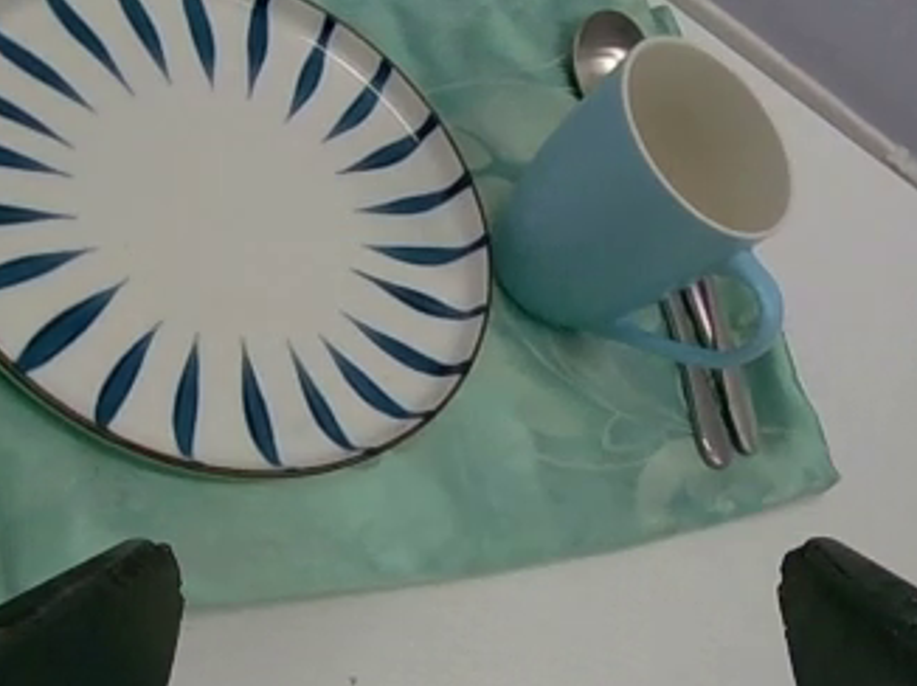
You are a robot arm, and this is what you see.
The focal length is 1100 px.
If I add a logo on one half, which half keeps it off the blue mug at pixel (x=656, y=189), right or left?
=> left
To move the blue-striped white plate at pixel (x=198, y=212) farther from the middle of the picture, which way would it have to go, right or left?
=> left
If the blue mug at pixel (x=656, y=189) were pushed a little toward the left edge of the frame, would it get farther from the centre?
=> no
